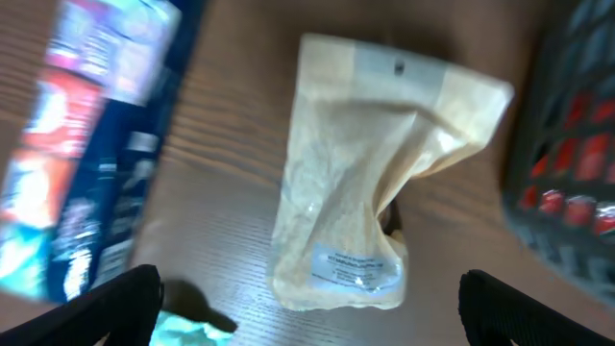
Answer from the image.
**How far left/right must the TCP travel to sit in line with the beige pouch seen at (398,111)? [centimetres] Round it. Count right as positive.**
7

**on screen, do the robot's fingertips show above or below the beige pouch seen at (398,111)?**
Below

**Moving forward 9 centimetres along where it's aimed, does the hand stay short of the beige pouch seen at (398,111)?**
Yes

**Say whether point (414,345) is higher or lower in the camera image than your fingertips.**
Lower

